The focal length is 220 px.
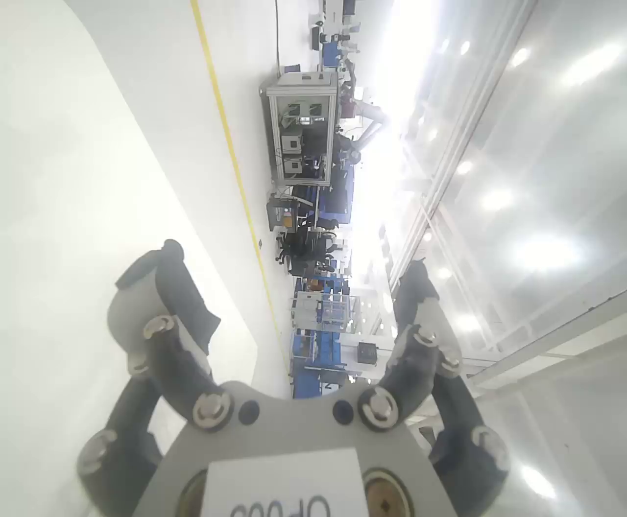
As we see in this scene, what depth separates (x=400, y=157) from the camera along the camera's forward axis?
6.21 m

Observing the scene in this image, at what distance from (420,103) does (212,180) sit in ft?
22.02

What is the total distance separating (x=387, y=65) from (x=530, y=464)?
830.6cm

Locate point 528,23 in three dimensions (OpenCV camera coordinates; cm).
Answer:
(377.0, -387.7, 362.4)

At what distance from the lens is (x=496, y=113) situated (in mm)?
4142

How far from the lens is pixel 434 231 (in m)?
5.70

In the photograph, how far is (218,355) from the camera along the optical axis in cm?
57.3

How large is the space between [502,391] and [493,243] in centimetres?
277.7

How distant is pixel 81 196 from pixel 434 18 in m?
7.68

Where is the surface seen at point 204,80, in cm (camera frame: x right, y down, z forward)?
(-66.3, -120.2, 148.5)

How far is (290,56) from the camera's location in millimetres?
3663

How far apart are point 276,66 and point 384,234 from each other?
5306 millimetres

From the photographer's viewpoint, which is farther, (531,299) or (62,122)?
(531,299)

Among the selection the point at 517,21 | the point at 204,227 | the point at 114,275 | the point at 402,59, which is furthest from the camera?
the point at 402,59

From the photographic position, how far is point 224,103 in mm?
1758

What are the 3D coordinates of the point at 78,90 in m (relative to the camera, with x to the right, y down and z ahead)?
(-0.275, -0.206, 0.270)

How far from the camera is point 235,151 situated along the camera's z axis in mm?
2025

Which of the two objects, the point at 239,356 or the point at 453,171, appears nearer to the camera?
the point at 239,356

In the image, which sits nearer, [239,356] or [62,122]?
[62,122]

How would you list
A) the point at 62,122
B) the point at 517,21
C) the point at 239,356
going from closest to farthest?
1. the point at 62,122
2. the point at 239,356
3. the point at 517,21

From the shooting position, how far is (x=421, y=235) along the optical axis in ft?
20.21

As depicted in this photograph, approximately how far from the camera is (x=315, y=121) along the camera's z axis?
9.164 ft

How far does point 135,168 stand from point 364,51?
7180 millimetres
